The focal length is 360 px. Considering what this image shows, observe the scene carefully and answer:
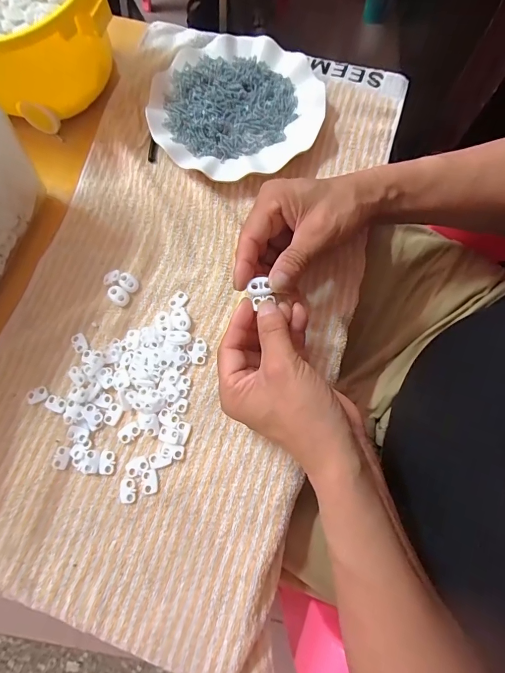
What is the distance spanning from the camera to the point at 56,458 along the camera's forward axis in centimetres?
29.8

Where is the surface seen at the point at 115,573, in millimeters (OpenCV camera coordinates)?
(-107, 184, 277)

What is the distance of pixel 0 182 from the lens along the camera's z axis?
292 mm

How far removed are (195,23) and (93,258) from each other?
3.595 ft

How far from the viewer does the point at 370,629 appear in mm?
221

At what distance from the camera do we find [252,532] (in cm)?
28.6

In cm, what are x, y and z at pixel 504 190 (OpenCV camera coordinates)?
(20.9, -12.3, 30.7)

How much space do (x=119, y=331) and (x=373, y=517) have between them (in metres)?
0.250

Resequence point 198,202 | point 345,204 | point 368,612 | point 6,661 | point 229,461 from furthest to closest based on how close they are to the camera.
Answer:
point 6,661 → point 198,202 → point 229,461 → point 345,204 → point 368,612

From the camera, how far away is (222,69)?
387mm

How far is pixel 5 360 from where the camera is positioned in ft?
1.034

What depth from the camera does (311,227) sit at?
0.272 m

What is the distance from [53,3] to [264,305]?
416mm

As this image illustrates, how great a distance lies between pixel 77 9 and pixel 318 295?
0.333 metres

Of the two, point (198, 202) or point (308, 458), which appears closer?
point (308, 458)

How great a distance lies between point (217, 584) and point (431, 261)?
362 millimetres

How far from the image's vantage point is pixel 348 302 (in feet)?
1.106

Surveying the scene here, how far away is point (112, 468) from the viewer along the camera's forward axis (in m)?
0.294

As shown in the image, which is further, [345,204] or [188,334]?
[188,334]

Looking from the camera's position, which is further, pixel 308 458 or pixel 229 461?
pixel 229 461

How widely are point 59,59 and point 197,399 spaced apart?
1.123 feet

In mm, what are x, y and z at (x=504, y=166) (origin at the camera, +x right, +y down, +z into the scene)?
(205, -139, 300)

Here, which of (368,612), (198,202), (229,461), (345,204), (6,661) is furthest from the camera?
(6,661)
